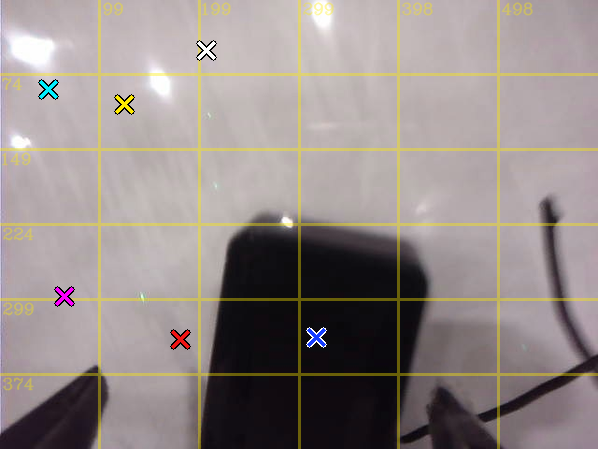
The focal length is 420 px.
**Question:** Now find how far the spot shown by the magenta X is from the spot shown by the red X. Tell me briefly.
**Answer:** approx 4.4 cm

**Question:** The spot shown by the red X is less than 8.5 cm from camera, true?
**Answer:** No.

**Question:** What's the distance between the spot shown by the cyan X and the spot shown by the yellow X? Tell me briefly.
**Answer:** 2.7 cm or so.

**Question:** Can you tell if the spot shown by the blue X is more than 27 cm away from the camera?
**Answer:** No.

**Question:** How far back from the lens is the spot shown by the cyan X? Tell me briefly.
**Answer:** Somewhere near 13.8 cm.

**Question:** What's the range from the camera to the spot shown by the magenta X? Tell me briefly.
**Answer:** Depth: 14.9 cm.

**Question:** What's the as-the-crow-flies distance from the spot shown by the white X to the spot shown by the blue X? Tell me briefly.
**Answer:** 9.5 cm or so.

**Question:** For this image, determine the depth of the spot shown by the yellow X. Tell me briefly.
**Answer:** Roughly 13.5 cm.

